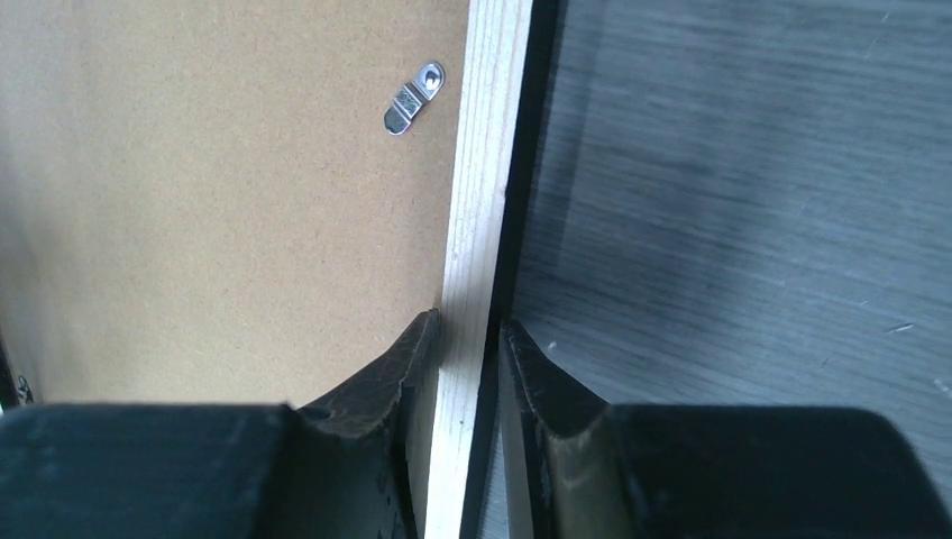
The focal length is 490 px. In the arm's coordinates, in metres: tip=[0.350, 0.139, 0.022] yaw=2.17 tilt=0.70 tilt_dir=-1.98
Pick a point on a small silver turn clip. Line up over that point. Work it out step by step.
Small silver turn clip: pixel (413, 98)
Where the gripper would land: (468, 326)
Gap right in the picture: about -0.020 m
Gap up in the picture: about 0.066 m
Picture right, in the arm's axes = (cos(yaw), sin(yaw)) = (cos(2.17), sin(2.17)) = (-0.564, 0.826)
Picture up, in the arm's axes = (-sin(yaw), cos(yaw)) = (-0.826, -0.564)
Move = gap right * picture right + gap up * picture up = -0.020 * (-0.564, 0.826) + 0.066 * (-0.826, -0.564) = (-0.043, -0.054) m
Target = tip + move = (0.350, 0.139) + (-0.043, -0.054) = (0.307, 0.085) m
Length of the move = sqrt((-0.043)^2 + (-0.054)^2) = 0.069 m
Already lined up (within 0.02 m)? 0.069 >= 0.02, so no
